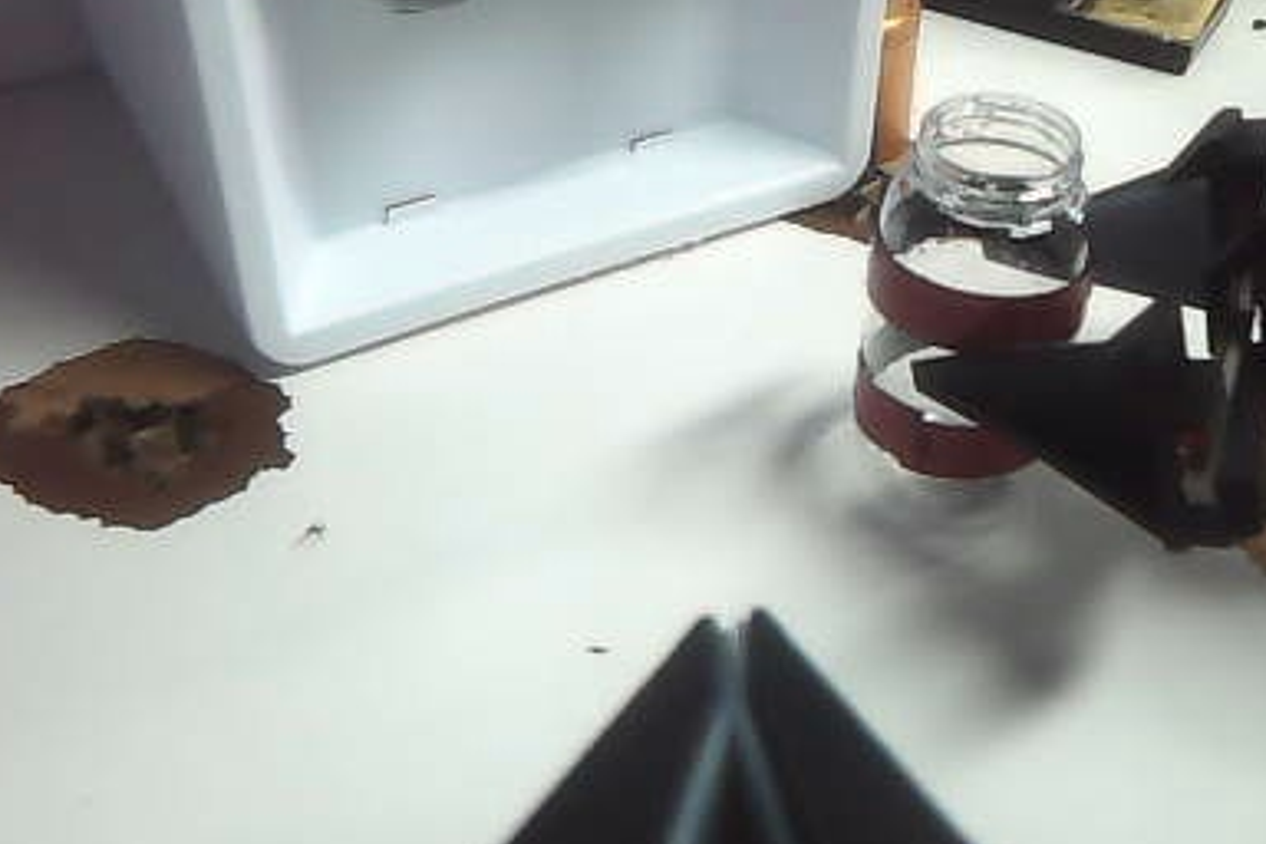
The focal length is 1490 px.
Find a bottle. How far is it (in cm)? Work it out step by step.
Pixel: (980, 229)
Edge pixels: (955, 475), (1000, 92)
Span in the image = √((1000 - 955)² + (475 - 92)²) = 386 px
Actual span ≈ 11.3 cm
Distance from the camera = focal length × actual span / span in the image = 1490 × 11.3 / 386 = 43.6 cm
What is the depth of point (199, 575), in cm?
45.7
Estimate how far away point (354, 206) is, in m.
0.559
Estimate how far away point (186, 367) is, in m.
0.532
